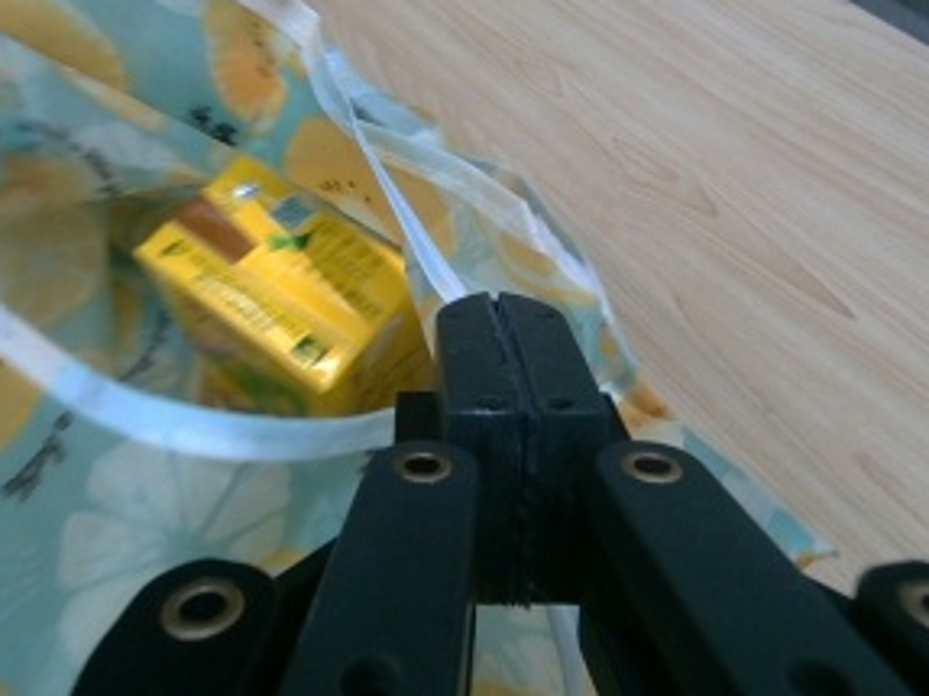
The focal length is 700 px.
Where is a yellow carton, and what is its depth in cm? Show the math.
Location: (283, 283)
Opposite edges: (227, 168), (340, 412)
Span in the image = sqrt((340 - 227)**2 + (412 - 168)**2) = 269 px
Physical span ~ 7.0 cm
Depth = focal length * physical span / span in the image = 700 * 7.0 / 269 = 18.2 cm
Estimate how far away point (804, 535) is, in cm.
21.5
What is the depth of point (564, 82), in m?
0.361
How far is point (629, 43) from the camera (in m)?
0.377
